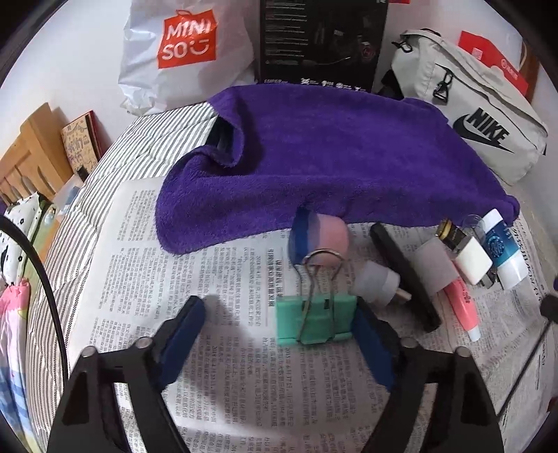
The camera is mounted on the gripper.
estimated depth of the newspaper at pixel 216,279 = 0.13 m.
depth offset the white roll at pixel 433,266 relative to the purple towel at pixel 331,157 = -0.08 m.
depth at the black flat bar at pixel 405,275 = 0.11 m.
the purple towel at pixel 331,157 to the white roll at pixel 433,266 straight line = 0.13 m.
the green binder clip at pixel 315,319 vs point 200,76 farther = Point 200,76.
